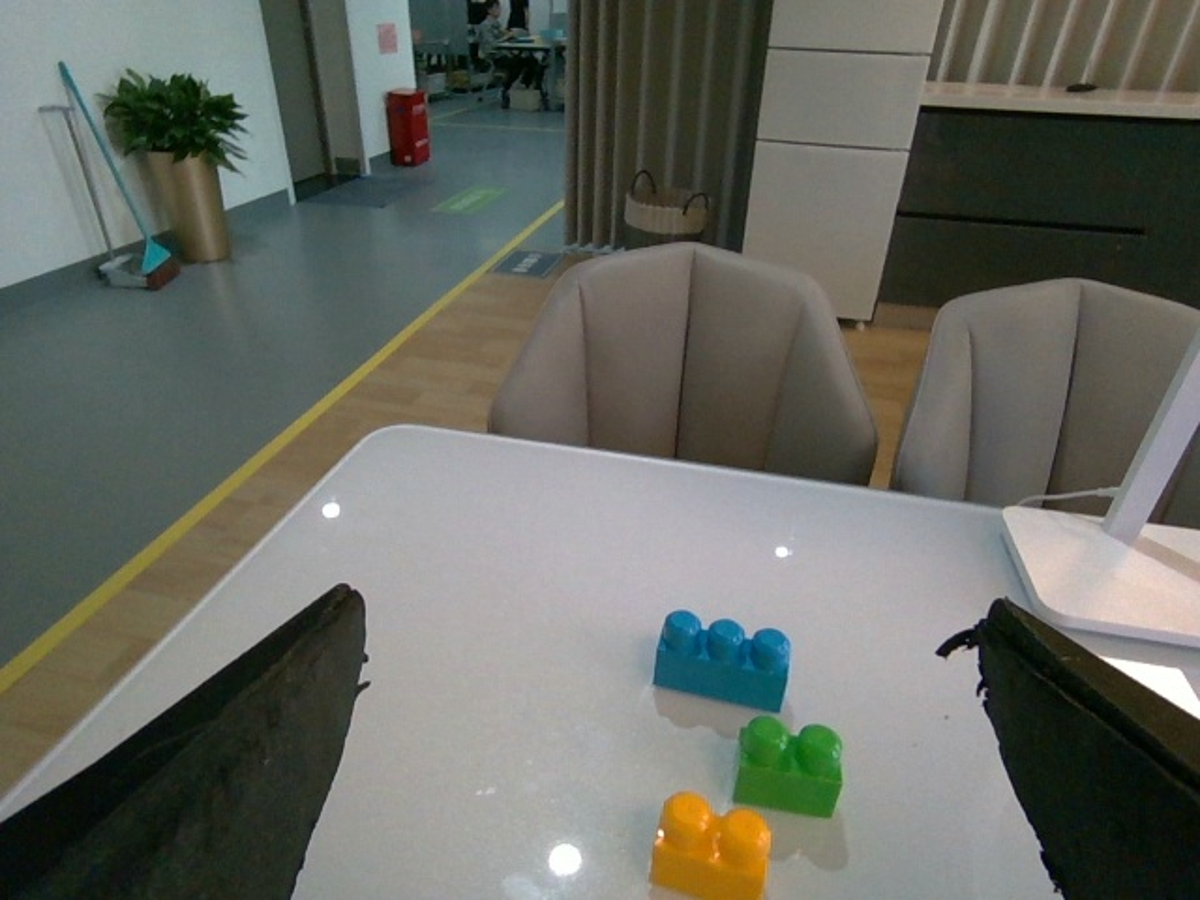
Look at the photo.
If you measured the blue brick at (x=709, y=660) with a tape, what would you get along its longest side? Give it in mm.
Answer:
90 mm
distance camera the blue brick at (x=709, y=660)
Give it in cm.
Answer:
53.4 cm
